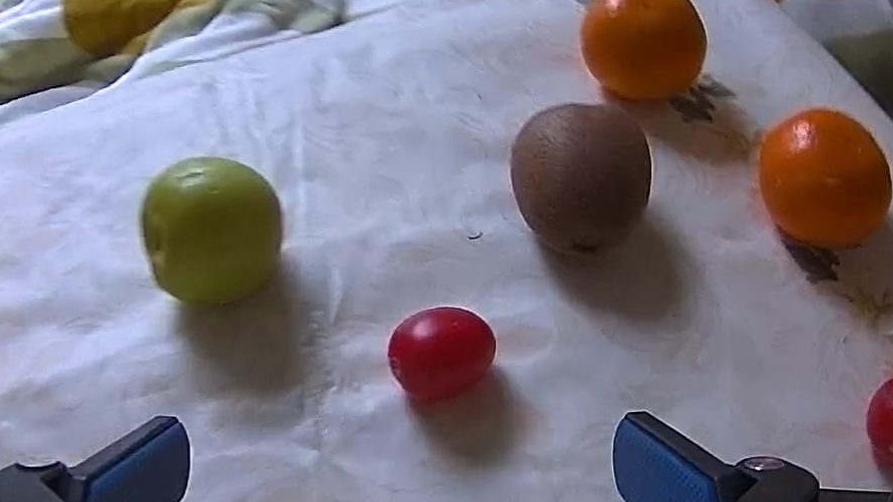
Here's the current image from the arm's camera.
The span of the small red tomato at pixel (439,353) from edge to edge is 3.4 centimetres.
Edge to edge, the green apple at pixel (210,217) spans 4.8 centimetres.
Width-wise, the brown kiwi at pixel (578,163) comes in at 5.0 centimetres.
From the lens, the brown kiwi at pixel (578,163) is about 25.3 centimetres away.
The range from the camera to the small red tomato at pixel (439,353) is 22.6 centimetres.
